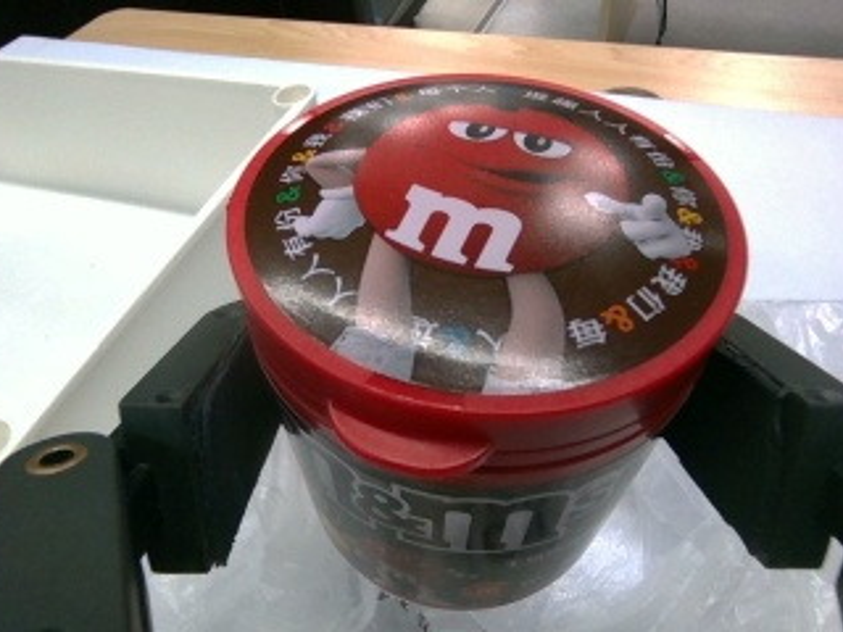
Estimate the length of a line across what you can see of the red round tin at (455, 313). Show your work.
Actual span ≈ 6.0 cm
Endpoints: (246, 174), (645, 440)
Apparent span = √((645 - 246)² + (440 - 174)²) = 480 px
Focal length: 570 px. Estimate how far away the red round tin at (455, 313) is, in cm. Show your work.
Distance from the camera = focal length · actual span / apparent span = 570 · 6.0 / 480 = 7.1 cm
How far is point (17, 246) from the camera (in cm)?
33.1
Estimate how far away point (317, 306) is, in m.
0.064
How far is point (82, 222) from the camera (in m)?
0.338
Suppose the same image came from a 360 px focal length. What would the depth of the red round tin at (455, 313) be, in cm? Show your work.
Distance from the camera = focal length · actual span / apparent span = 360 · 6.0 / 480 = 4.5 cm
